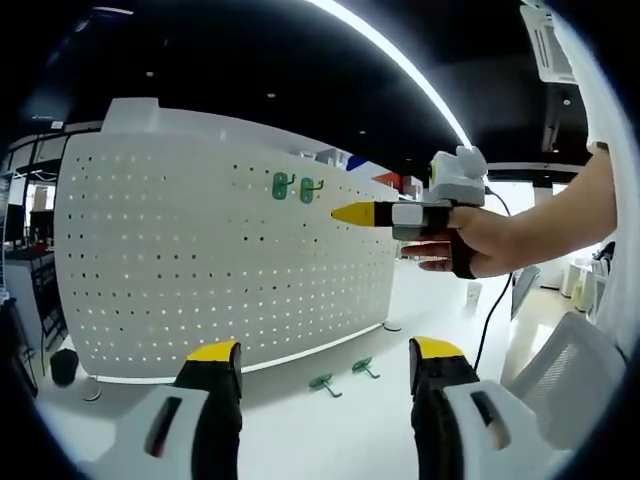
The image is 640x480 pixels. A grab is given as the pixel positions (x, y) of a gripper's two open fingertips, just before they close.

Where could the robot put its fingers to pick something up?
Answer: [[320, 373], [326, 398]]

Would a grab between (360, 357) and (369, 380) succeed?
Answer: Yes

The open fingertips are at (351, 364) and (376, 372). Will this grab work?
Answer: Yes

